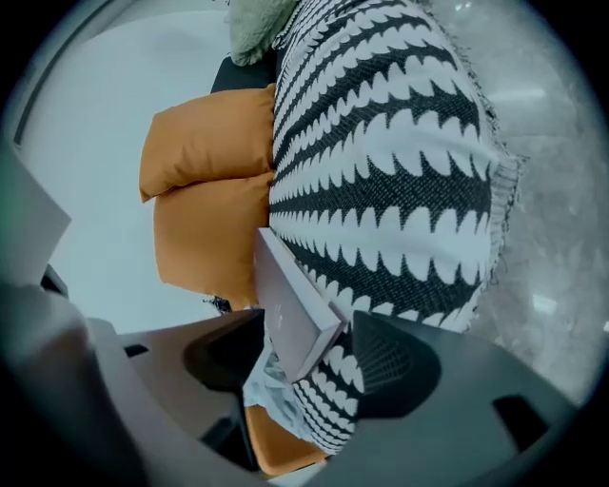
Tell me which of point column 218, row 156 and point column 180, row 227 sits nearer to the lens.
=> Point column 218, row 156.
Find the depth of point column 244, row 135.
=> About 29.7 cm.
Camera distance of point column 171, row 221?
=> About 36.9 cm.
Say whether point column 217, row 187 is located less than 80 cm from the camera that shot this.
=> Yes.
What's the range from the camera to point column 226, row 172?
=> About 32.8 cm.
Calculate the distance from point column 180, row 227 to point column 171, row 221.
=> About 5.5 cm.
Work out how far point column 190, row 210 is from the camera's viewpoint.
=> About 35.2 cm.
